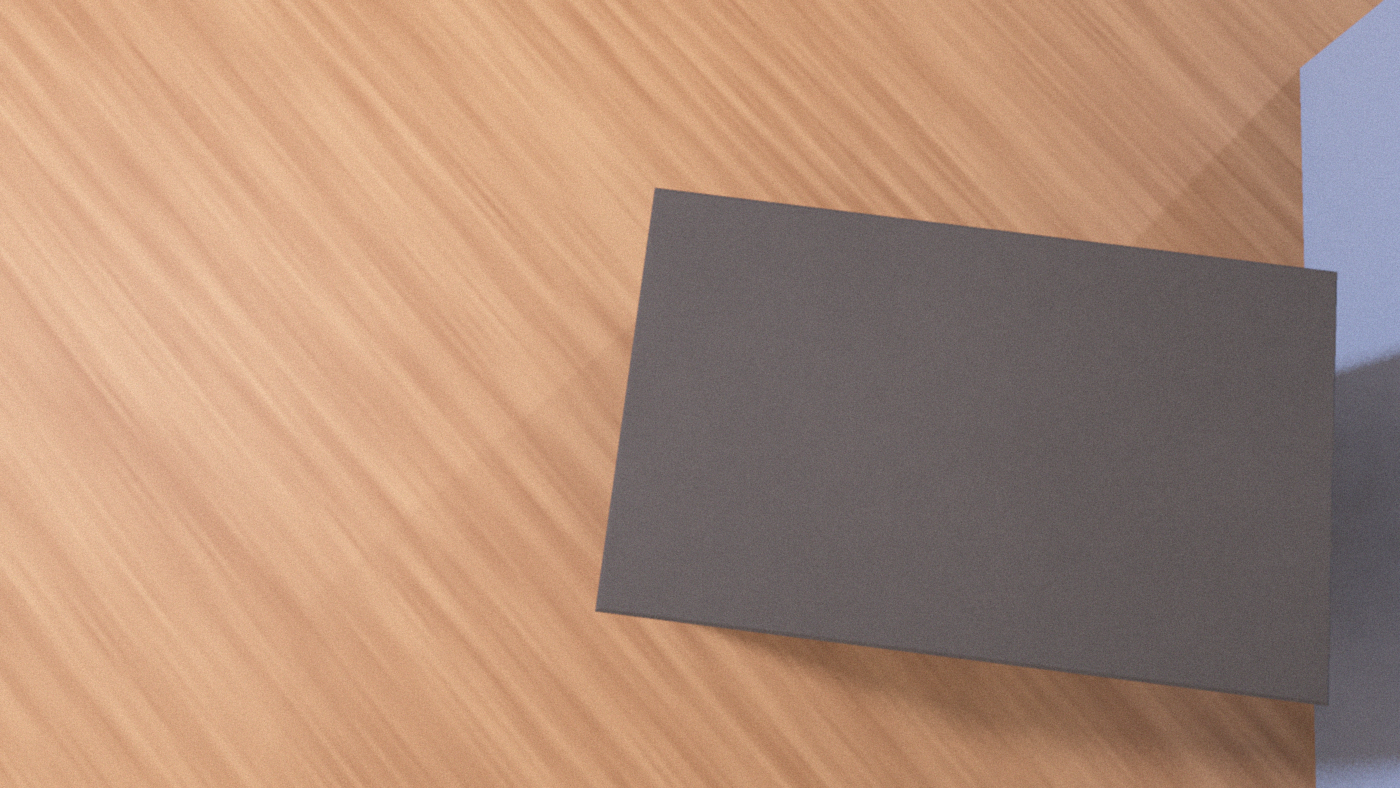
- How far away does the box at <979, 446> sit from the point where this was shot?
a) 5.8 cm
b) 8.6 cm
c) 12.8 cm
d) 19.0 cm
- d)
- Using depth, how far is the box at <979, 446> from the point at <1258, 181>?
a) 34.9 cm
b) 7.6 cm
c) 16.3 cm
d) 3.5 cm
- c)
- I'd like the distance from the camera to the point at <924, 314>.
a) 36.1 cm
b) 19.4 cm
- b)
- Find the depth of the point at <907, 252>.
a) 13.9 cm
b) 27.7 cm
c) 39.1 cm
d) 19.6 cm
- d)
- Give me the range from the camera to the point at <78, 249>.
a) 44.8 cm
b) 28.2 cm
- b)
- Quick one: depth of the point at <1258, 181>?
a) 28.8 cm
b) 103.9 cm
c) 15.2 cm
d) 54.7 cm
- a)
- Checking: how far is the point at <216, 727> from my camera right now?
a) 26.1 cm
b) 37.0 cm
- a)
